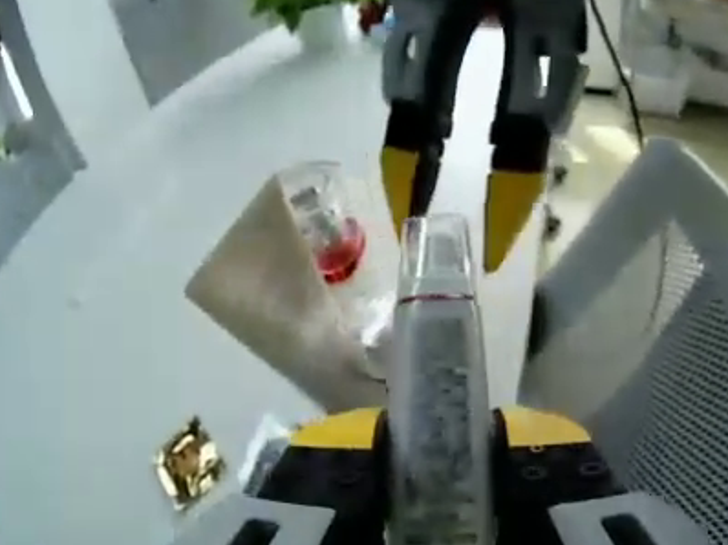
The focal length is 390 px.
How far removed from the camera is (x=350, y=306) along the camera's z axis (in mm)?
192

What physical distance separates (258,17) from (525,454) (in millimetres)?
1096

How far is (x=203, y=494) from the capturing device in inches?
9.87

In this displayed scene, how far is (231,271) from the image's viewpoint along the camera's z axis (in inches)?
5.14

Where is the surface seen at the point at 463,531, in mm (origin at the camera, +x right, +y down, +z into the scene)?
(22, 64, 78)

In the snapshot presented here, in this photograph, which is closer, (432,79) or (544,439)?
(544,439)

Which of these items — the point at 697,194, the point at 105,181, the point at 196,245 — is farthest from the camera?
the point at 105,181

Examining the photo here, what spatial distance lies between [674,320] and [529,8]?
171 mm

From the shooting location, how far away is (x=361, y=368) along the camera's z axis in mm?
203

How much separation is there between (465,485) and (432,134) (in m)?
0.136

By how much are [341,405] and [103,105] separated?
113.56 inches

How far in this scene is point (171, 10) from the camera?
2147 mm

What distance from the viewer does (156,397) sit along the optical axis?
32.2cm

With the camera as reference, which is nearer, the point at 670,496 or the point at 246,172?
the point at 670,496

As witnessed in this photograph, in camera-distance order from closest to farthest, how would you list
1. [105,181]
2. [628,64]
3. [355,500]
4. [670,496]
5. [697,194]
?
[355,500]
[670,496]
[697,194]
[105,181]
[628,64]

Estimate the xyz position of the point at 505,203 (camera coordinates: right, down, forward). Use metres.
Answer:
(0.055, -0.027, 0.143)

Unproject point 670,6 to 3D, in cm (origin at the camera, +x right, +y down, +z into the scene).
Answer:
(132.0, -118.3, 100.2)

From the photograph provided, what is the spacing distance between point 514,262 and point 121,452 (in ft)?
1.348

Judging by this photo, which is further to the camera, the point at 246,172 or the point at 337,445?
the point at 246,172

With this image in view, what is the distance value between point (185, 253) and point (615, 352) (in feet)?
1.523

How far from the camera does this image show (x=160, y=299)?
0.412 m

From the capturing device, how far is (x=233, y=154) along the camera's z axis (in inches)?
23.79

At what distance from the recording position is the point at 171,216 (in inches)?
20.80
